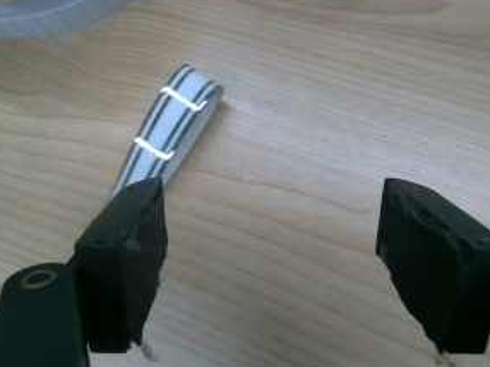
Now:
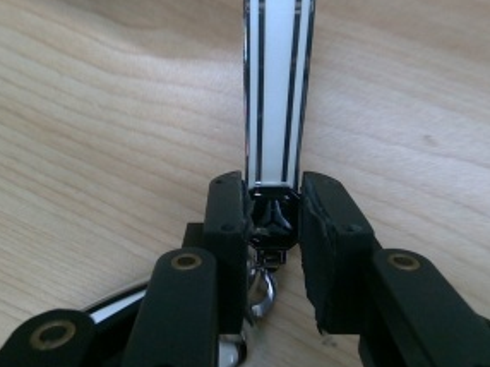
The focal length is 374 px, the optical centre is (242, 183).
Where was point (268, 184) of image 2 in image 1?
moved
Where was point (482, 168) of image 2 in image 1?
[287, 192]
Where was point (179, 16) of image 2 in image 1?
[53, 83]
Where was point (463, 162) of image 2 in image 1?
[273, 188]
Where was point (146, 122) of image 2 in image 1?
[31, 171]
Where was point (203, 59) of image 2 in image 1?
[74, 117]
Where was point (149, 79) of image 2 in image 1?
[32, 135]
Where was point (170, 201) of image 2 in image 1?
[54, 234]
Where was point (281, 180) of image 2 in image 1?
moved
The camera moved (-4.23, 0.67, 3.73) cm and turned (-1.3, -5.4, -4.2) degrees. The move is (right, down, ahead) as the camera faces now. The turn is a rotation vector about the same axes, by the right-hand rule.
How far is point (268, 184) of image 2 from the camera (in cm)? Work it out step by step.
In image 1: it moved, so can't triangulate
Estimated depth ≈ 9.5 cm
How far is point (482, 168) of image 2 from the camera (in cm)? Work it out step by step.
In image 1: (287, 192)
Lens distortion: small
Without the rotation = (287, 192) rotated by (1.3, 5.4, 4.2) degrees = (323, 188)
Shift in x = 323 − 482 = -159 px
Pixels from centre = 323 − 242 = 81 px
Depth = (focal length × move right − pixels from centre × move ahead) / shift = (374 × (-4.23) − 81 × 3.73) / (-159) = (-1582.02 − 302.13) / (-159) = -1884.15 / (-159) = 11.9 cm
